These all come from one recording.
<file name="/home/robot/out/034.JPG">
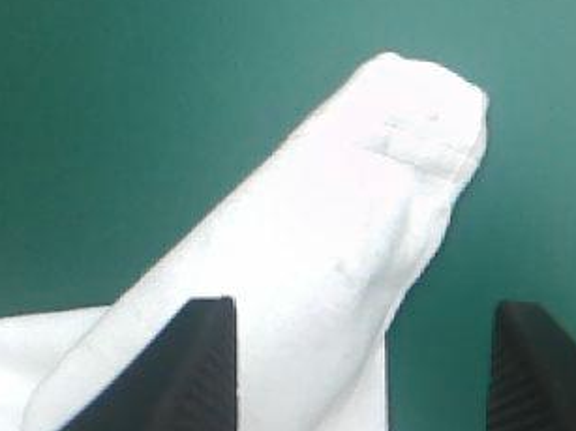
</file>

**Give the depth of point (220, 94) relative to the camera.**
About 217 mm.

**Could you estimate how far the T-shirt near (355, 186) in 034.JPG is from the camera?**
About 202 mm.

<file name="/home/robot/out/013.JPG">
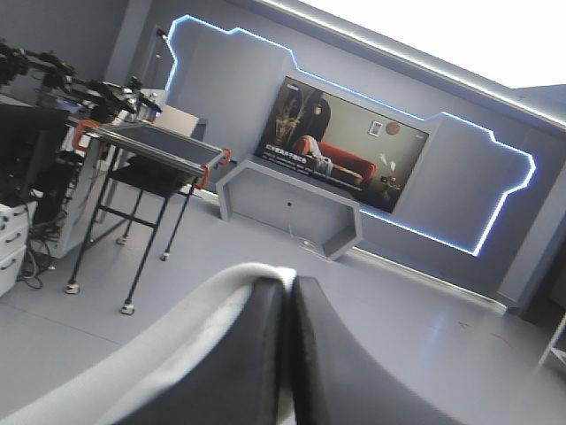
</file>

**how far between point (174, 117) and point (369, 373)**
About 5090 mm.

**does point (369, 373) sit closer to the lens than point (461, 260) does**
Yes.

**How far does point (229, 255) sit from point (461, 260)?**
About 3164 mm.

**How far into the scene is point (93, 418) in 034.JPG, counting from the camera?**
About 92 mm.

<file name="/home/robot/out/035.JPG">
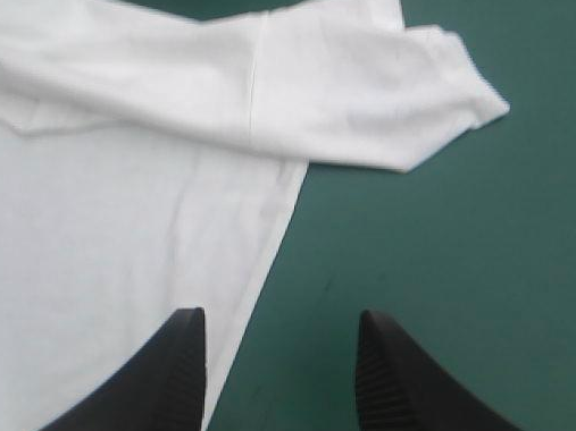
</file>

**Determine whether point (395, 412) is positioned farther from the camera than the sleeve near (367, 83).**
No.

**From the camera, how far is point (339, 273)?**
About 384 mm.

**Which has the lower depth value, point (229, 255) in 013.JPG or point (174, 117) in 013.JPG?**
Point (229, 255) in 013.JPG.

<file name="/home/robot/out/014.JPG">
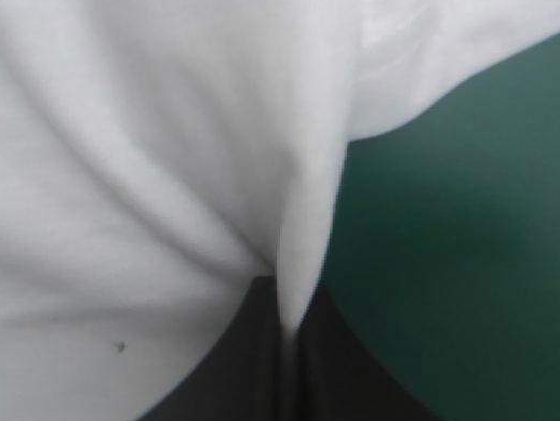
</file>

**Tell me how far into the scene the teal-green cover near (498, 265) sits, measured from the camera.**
About 123 mm.

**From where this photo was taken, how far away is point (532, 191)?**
About 117 mm.

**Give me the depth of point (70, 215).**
About 123 mm.

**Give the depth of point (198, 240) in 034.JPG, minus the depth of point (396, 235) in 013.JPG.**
-5399 mm.

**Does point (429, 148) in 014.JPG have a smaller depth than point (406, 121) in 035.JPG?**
Yes.

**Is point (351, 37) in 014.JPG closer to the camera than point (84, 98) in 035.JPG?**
Yes.

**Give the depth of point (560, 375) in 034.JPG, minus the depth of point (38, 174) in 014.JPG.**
-24 mm.

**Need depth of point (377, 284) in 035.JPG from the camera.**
About 381 mm.

